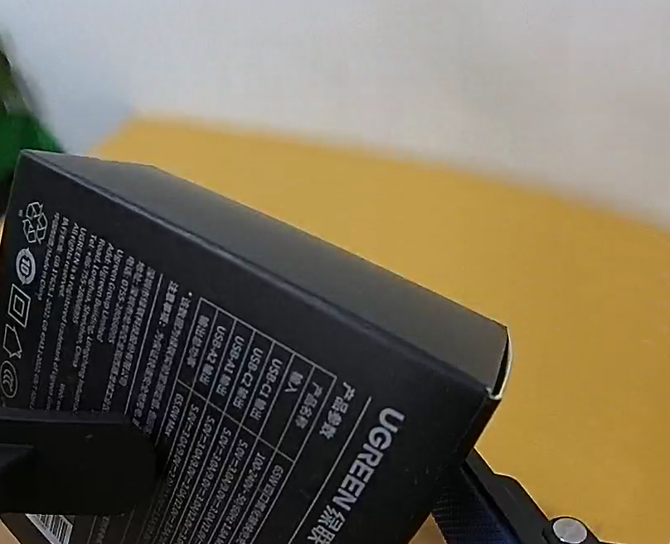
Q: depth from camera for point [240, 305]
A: The distance between the lens and point [240, 305] is 78 mm.
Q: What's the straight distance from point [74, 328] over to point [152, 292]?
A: The 3D distance between point [74, 328] and point [152, 292] comes to 23 mm.
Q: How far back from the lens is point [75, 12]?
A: Point [75, 12] has a depth from the camera of 708 mm.
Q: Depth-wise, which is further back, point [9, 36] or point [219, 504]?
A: Of the two, point [9, 36] and point [219, 504], the farther is point [9, 36].
